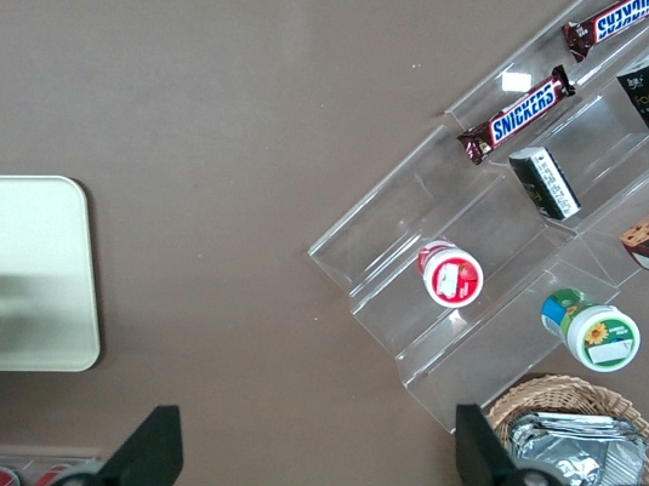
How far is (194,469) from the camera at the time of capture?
67.8 cm

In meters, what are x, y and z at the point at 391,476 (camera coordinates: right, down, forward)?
(0.092, 0.324, 0.663)

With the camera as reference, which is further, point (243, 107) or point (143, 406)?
point (143, 406)

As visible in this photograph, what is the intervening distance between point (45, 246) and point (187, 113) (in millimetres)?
254

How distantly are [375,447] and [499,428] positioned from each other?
169 mm

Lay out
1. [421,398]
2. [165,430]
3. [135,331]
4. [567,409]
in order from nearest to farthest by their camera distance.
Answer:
[165,430], [421,398], [567,409], [135,331]

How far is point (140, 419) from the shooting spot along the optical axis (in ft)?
2.22

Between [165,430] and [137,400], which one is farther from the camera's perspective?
[137,400]

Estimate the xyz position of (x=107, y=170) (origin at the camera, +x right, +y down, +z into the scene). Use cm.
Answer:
(-27.0, -9.1, 62.0)

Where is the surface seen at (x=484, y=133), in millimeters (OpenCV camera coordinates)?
(169, -116, 500)

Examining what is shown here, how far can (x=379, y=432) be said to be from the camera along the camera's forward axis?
65.4cm

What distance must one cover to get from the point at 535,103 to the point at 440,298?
0.785ft

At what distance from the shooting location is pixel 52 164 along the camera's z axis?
2.046 ft

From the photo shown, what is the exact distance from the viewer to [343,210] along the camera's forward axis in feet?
1.99

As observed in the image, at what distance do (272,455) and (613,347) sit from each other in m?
0.48

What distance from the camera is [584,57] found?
1.714 feet

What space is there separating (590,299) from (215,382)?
0.47 meters

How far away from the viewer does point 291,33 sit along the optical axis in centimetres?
57.5

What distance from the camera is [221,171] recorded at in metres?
0.61

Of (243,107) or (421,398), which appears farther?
(243,107)

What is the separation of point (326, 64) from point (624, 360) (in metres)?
0.44

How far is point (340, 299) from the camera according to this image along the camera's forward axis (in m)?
0.63

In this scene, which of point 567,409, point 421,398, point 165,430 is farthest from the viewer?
point 567,409
